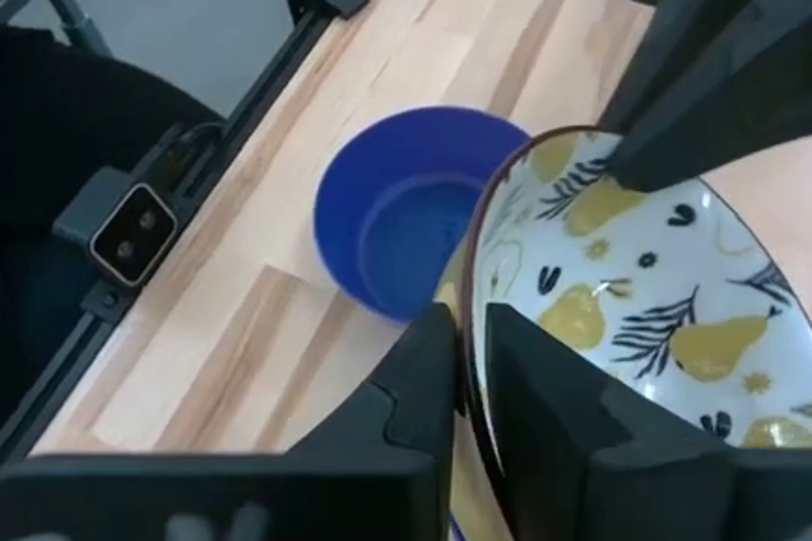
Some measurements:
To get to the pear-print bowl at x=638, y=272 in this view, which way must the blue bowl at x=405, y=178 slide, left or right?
right
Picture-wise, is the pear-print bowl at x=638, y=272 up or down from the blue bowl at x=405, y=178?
down
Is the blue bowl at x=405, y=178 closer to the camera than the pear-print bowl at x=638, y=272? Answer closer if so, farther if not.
farther
